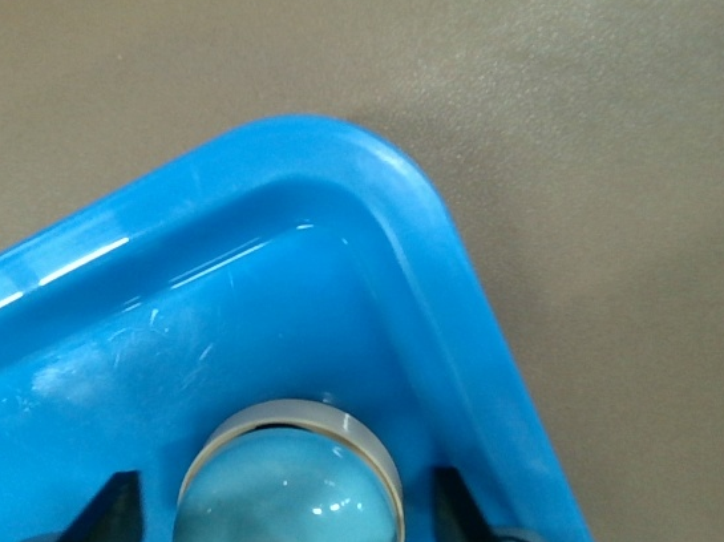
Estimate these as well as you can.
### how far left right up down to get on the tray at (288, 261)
right: 0 cm and up: 7 cm

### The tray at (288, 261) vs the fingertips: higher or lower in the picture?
higher

